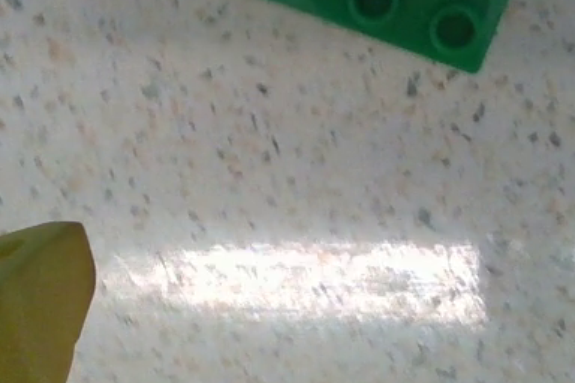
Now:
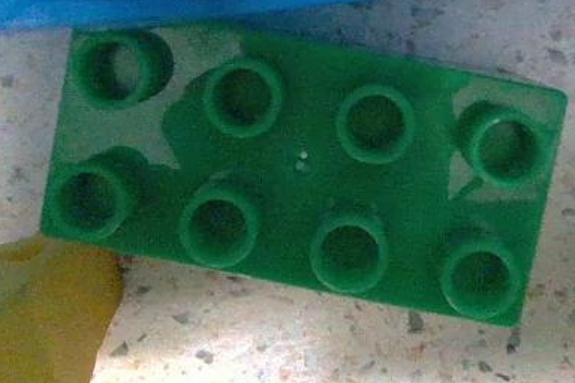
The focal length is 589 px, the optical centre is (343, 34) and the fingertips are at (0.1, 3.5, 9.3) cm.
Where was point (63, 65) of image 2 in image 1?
out of view
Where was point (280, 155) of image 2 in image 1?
out of view
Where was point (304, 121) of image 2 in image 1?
out of view
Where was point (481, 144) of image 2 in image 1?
out of view
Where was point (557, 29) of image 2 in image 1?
out of view
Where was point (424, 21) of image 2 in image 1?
out of view
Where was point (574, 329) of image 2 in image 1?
[523, 113]
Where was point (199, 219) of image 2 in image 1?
out of view
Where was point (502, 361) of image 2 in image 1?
[468, 126]
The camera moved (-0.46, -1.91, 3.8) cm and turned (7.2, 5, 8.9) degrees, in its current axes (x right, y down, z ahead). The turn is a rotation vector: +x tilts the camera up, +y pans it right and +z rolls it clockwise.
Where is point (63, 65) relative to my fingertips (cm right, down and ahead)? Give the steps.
Same point in image 1: out of view, so can't triangulate
Depth ≈ 9.3 cm
Right of the camera = (x - centre x) × depth / focal length = (63 - 343) × 9.3 / 589 = -4.4 cm
Down from the camera = (y - centre y) × depth / focal length = (65 - 34) × 9.3 / 589 = 0.5 cm
Offset = (right, down, depth) - fingertips = (-4.4, 0.5, 9.3) - (0.1, 3.5, 9.3) = (-4.5, -3.0, 0.0) cm
Is that point where the fingertips would close? no
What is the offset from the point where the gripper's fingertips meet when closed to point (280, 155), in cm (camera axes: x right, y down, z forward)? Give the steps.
Same point in image 1: out of view, so can't triangulate
Depth ≈ 7.5 cm
Right of the camera = (x - centre x) × depth / focal length = (280 - 343) × 7.5 / 589 = -0.8 cm
Down from the camera = (y - centre y) × depth / focal length = (155 - 34) × 7.5 / 589 = 1.5 cm
Offset = (right, down, depth) - fingertips = (-0.8, 1.5, 7.5) - (0.1, 3.5, 9.3) = (-0.9, -2.0, -1.8) cm
Is that point where the fingertips would close? no
